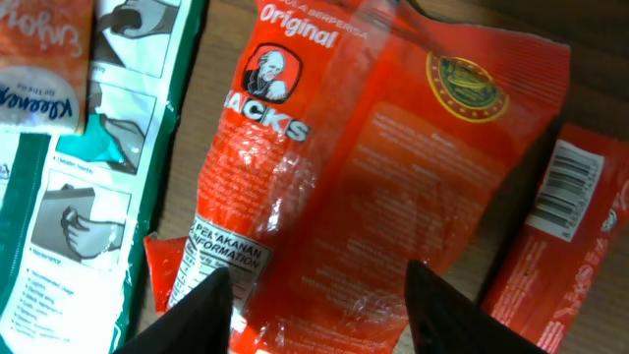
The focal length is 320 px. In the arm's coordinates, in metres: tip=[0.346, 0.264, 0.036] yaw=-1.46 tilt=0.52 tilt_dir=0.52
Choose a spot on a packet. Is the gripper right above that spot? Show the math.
Packet: at (577, 216)
Going straight down, the gripper lands at: (312, 290)
Error right in the picture: about 0.086 m
Error up in the picture: about 0.023 m
Picture right, in the arm's axes = (cos(yaw), sin(yaw)) = (cos(-1.46), sin(-1.46)) = (0.111, -0.994)
Picture up, in the arm's axes = (-sin(yaw), cos(yaw)) = (0.994, 0.111)
Move = error right * picture right + error up * picture up = 0.086 * (0.111, -0.994) + 0.023 * (0.994, 0.111) = (0.032, -0.083) m
New position = tip + move = (0.346, 0.264) + (0.032, -0.083) = (0.378, 0.181) m
Length of the move = sqrt(0.032^2 + (-0.083)^2) = 0.089 m
Lined up (within 0.02 m)? 0.089 >= 0.02, so no
